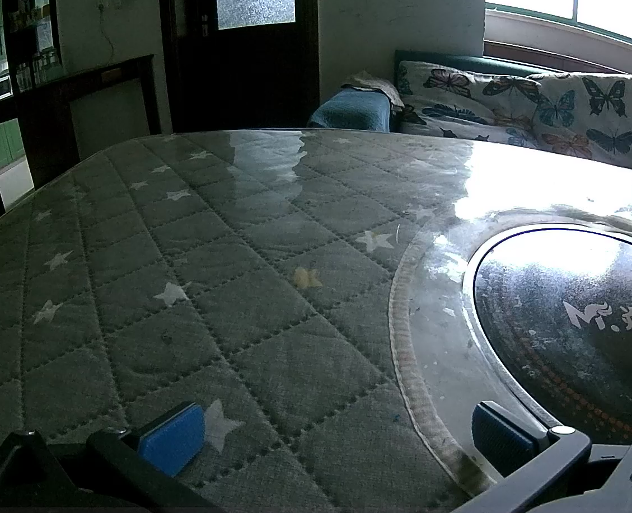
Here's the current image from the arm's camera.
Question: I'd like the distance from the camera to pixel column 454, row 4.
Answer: Looks like 166.2cm.

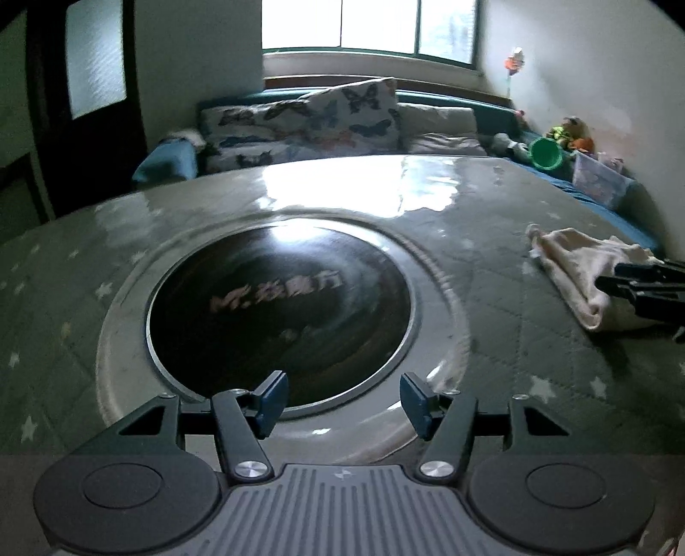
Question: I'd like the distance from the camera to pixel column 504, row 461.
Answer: Looks like 6.0cm.

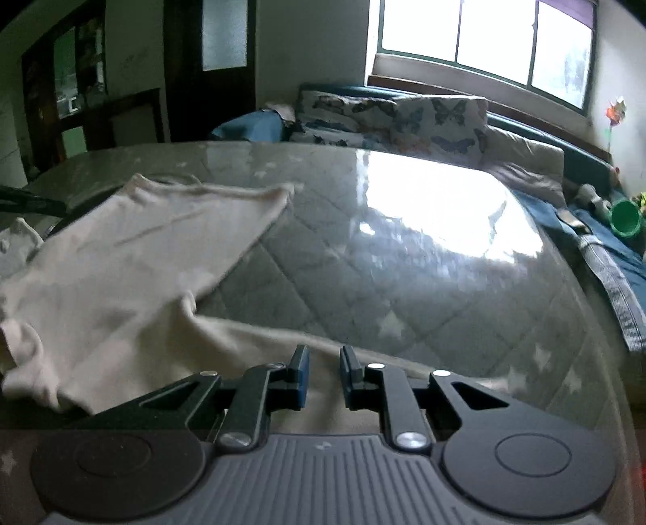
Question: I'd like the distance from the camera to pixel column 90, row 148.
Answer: Looks like 234.2cm.

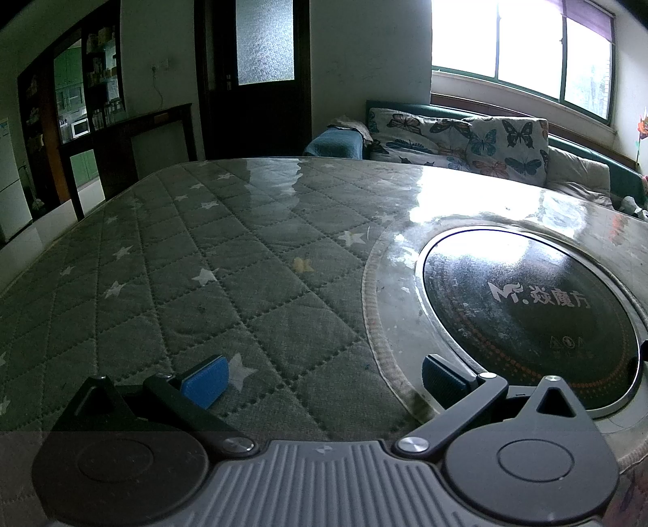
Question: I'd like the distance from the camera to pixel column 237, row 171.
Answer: Looks like 48.1cm.

